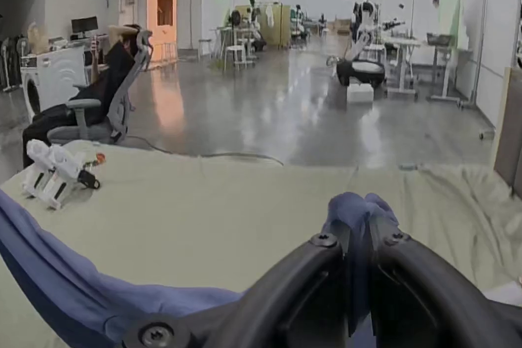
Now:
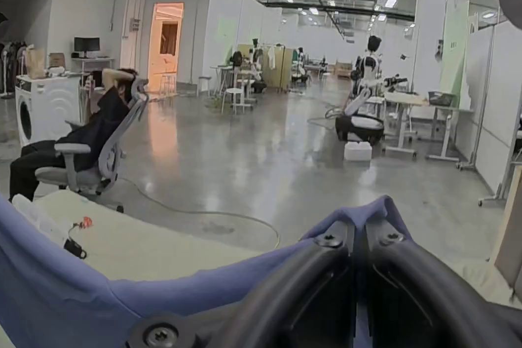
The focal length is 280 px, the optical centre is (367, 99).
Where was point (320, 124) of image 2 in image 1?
[322, 73]
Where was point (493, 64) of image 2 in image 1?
[488, 3]
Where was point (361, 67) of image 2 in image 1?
[359, 14]
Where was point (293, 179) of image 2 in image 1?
[298, 122]
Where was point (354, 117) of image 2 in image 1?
[354, 62]
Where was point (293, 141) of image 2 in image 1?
[297, 90]
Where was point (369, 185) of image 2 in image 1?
[372, 123]
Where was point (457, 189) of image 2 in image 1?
[459, 125]
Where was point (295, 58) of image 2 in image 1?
[293, 16]
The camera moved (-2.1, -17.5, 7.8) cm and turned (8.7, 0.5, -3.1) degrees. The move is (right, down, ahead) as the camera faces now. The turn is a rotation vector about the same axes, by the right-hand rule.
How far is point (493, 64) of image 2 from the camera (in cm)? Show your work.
Same point in image 1: (488, 3)
Lens distortion: too large to triangulate
Estimated depth ≈ 296.7 cm
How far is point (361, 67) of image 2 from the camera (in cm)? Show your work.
Same point in image 1: (359, 14)
Lens distortion: small
Corrected for the turn = (359, 14) rotated by (-8.7, -0.5, 3.1) degrees = (360, 58)
Shift in y = 58 - 67 = -9 px, too small to triangulate
Estimated depth ≈ 393.2 cm
